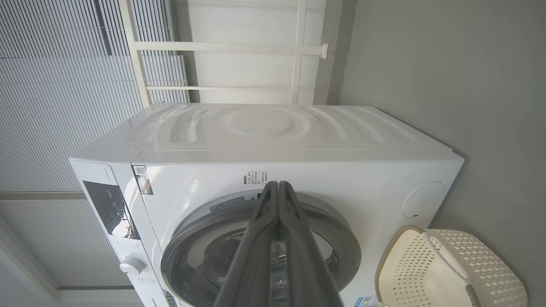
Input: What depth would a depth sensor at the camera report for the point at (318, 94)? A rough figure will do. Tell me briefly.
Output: The point at (318, 94) appears at a camera distance of 43 inches.
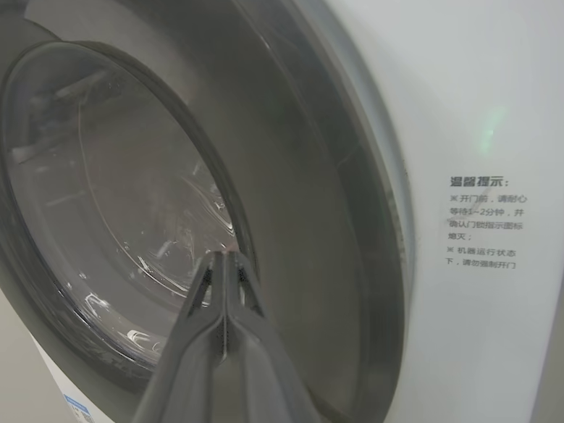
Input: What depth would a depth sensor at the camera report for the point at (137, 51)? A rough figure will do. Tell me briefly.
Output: The point at (137, 51) appears at a camera distance of 6 inches.
